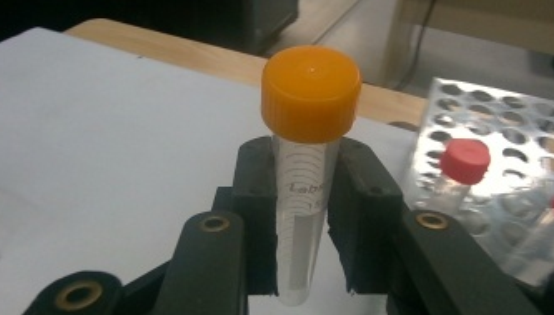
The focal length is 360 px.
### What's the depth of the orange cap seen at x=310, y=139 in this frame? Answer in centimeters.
Roughly 6.6 centimeters.

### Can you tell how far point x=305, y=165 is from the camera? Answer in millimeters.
Roughly 78 millimeters.

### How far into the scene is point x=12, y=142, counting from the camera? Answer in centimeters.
Roughly 35.9 centimeters.

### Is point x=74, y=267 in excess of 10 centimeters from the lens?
Yes.

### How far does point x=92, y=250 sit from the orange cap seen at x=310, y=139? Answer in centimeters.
Roughly 26.1 centimeters.

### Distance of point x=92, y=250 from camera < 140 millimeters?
No.

